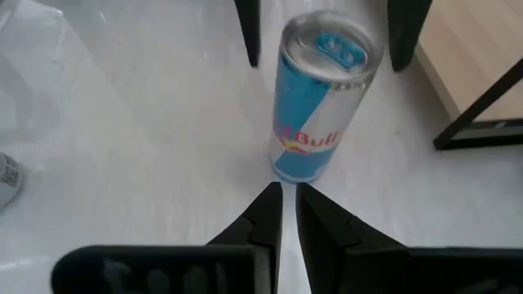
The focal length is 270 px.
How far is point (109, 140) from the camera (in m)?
0.26
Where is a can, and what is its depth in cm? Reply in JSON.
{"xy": [331, 53], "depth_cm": 12.8}
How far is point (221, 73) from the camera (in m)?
0.31
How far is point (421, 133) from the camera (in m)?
0.27
